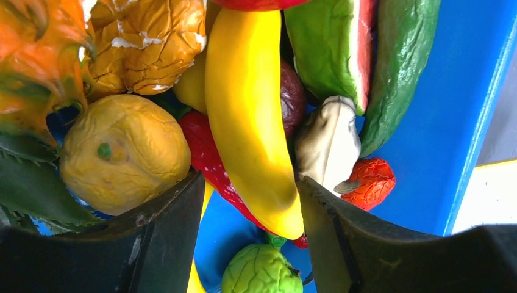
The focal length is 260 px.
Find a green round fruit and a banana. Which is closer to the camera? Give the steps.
Green round fruit: pixel (259, 271), depth ≈ 21.5 cm
Banana: pixel (242, 50), depth ≈ 11.3 cm
Compare the depths: 11.3 < 21.5
Closer: banana
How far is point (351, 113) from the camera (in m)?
0.145
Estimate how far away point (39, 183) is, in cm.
10.1
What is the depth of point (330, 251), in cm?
8.7
